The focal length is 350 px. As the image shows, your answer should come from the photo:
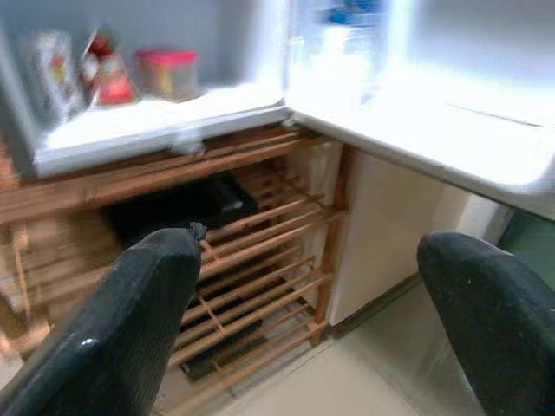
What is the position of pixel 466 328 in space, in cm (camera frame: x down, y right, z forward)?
(2.8, 4.2, 8.0)

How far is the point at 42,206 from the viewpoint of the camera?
15.81 inches

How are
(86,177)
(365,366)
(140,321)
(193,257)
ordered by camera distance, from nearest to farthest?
(140,321)
(193,257)
(86,177)
(365,366)

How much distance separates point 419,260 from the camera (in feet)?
0.337

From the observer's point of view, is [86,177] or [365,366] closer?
[86,177]

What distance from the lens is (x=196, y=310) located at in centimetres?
75.6

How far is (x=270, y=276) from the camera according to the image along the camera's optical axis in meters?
0.866

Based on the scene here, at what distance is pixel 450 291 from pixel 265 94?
560mm

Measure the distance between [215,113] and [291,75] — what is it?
0.487ft

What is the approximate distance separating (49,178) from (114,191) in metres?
0.088

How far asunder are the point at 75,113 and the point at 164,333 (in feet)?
1.685

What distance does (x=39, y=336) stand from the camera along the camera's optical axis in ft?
1.556

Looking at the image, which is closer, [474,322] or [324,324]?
[474,322]

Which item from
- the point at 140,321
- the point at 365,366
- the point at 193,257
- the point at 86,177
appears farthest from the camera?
the point at 365,366

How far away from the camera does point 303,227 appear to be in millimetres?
775

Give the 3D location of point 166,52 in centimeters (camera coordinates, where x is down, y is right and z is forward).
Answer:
(-25.6, -19.0, 57.8)

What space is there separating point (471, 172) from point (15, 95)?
501 millimetres

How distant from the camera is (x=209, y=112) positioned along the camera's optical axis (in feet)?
1.746

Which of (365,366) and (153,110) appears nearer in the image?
(153,110)

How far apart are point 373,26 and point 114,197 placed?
0.389 meters

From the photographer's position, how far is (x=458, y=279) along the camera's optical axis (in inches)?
3.23

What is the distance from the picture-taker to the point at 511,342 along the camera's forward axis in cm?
6.6

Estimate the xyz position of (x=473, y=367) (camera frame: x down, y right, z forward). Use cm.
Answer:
(3.6, 4.3, 7.9)
